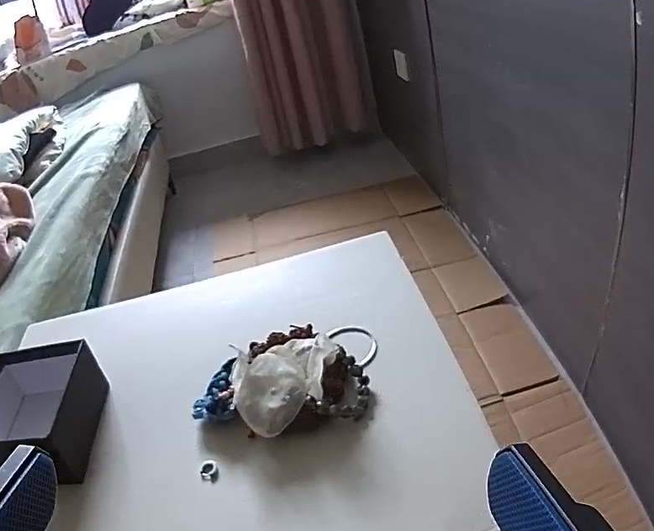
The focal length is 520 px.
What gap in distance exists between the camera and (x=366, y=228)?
144.5 cm

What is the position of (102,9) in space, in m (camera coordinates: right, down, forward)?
(-0.871, -1.060, 1.777)

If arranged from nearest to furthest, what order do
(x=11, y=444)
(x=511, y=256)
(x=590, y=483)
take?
1. (x=11, y=444)
2. (x=590, y=483)
3. (x=511, y=256)

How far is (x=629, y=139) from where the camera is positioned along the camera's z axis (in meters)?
0.579

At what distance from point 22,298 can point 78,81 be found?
4.630ft

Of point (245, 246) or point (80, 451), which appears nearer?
point (80, 451)

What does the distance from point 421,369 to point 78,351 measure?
0.283 metres

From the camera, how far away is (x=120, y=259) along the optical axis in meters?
1.017

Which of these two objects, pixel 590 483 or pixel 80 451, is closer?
pixel 80 451

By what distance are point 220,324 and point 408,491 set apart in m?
0.257

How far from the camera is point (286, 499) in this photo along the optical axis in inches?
12.58

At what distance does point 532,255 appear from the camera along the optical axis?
3.179ft

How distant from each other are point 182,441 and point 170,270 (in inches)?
44.79

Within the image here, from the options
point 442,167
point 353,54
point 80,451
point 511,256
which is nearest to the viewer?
point 80,451

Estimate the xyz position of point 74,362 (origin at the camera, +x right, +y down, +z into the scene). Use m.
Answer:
(-0.207, 0.079, 0.386)

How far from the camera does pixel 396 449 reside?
338mm

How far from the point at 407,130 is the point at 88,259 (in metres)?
1.151

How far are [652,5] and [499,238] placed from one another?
715mm

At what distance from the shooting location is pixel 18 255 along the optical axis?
2.318 feet

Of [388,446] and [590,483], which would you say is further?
[590,483]

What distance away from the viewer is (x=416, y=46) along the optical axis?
1.298 metres

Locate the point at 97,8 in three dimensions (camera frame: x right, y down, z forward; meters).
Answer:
(-0.890, -1.064, 1.769)

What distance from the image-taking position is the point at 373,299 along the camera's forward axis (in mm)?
477
